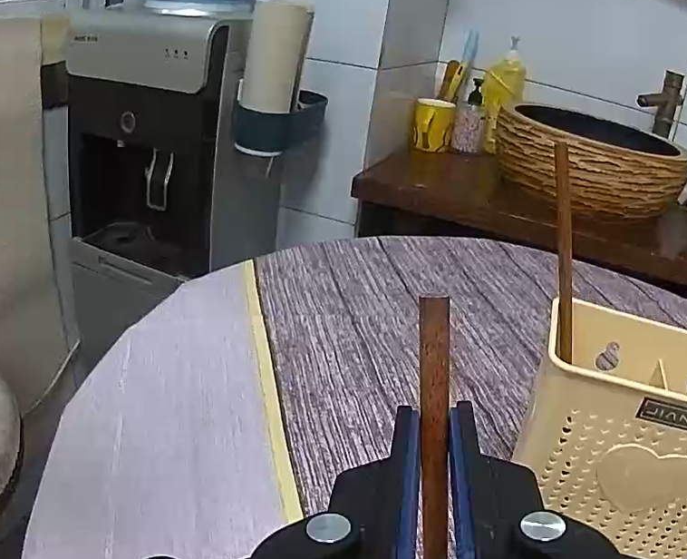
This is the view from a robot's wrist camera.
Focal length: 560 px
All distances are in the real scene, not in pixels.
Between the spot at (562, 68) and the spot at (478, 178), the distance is 39 cm.
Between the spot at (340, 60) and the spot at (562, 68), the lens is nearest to the spot at (340, 60).
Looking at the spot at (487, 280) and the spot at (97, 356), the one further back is the spot at (97, 356).
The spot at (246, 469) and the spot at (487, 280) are 39 cm apart.
